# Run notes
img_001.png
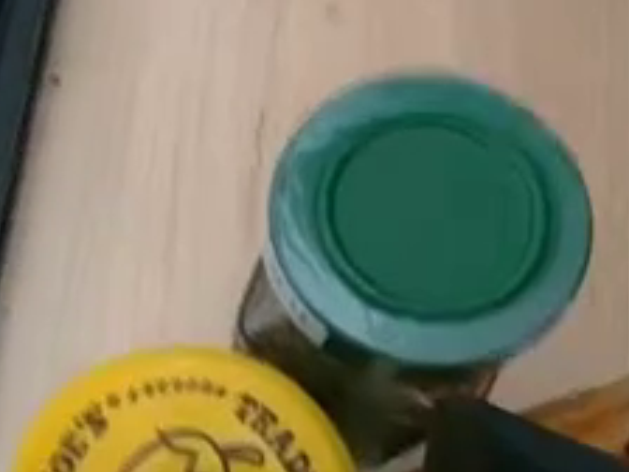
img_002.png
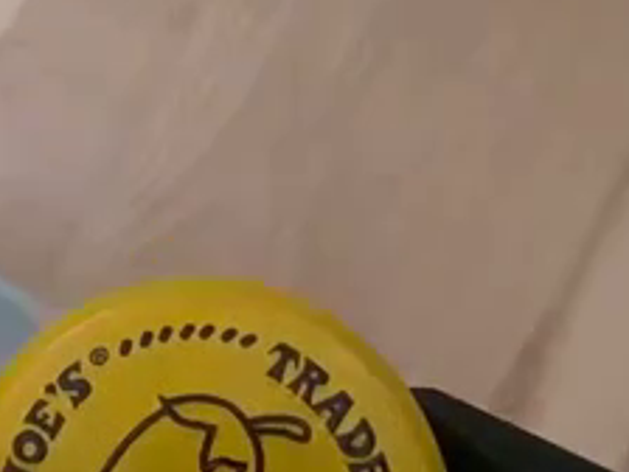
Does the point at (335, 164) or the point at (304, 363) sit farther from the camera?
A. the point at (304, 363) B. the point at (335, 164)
B.
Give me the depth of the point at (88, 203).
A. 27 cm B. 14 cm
A.
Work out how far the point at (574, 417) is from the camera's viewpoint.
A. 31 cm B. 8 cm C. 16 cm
A.
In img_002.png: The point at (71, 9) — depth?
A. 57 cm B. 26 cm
B.
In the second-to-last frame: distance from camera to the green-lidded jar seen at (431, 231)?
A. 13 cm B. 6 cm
A.
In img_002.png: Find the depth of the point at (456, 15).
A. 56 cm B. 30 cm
B.
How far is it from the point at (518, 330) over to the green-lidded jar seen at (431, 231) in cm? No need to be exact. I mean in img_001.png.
2 cm.
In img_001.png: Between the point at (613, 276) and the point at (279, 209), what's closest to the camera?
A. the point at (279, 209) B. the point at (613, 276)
A.
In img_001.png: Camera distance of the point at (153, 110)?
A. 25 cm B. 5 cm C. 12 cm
A.
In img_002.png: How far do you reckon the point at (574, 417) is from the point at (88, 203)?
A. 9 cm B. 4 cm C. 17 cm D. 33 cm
C.
